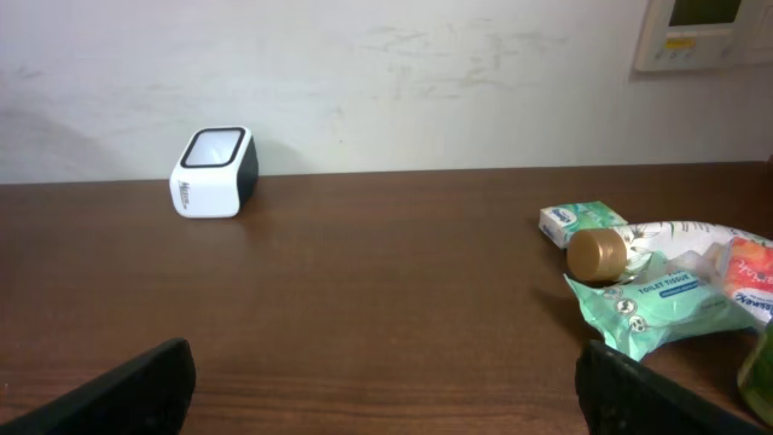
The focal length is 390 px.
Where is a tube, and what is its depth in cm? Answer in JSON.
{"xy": [610, 251], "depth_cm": 33.6}
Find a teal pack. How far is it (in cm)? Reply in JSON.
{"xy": [647, 314], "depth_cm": 27.5}
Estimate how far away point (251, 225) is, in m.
0.500
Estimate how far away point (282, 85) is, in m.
0.576
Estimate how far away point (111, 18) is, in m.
0.540
